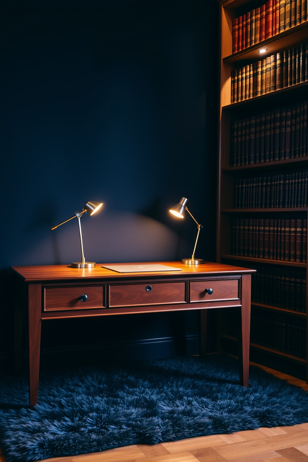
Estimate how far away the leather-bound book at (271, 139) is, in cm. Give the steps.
Edges: (272, 111), (271, 161)
True span ~ 34.0 cm
Span in pixels = sqrt((272 - 271)**2 + (161 - 111)**2) = 50 px
Focal length ~ 420 px
Depth = focal length * true span / span in pixels = 420 * 34.0 / 50 = 285.6 cm
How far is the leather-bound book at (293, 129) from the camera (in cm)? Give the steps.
Edges: (293, 106), (292, 158)
True span ~ 33.2 cm
Span in pixels = sqrt((293 - 292)**2 + (158 - 106)**2) = 52 px
Depth = focal length * true span / span in pixels = 420 * 33.2 / 52 = 268.2 cm
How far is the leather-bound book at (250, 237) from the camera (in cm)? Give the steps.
Edges: (250, 218), (250, 257)
True span ~ 27.6 cm
Span in pixels = 257 - 218 = 39 px
Depth = focal length * true span / span in pixels = 420 * 27.6 / 39 = 297.2 cm
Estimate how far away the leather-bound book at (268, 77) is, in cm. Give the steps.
Edges: (268, 56), (267, 92)
True span ~ 24.4 cm
Span in pixels = sqrt((268 - 267)**2 + (92 - 56)**2) = 36 px
Depth = focal length * true span / span in pixels = 420 * 24.4 / 36 = 284.7 cm
